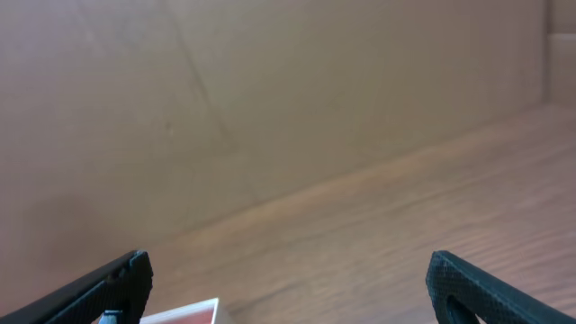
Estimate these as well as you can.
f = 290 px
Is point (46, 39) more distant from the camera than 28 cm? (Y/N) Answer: Y.
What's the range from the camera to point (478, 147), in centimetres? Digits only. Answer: 57.1
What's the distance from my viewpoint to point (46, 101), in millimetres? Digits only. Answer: 551
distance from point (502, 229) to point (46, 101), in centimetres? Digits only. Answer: 79.5
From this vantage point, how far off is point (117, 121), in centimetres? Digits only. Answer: 57.8
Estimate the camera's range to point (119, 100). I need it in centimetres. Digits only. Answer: 56.2
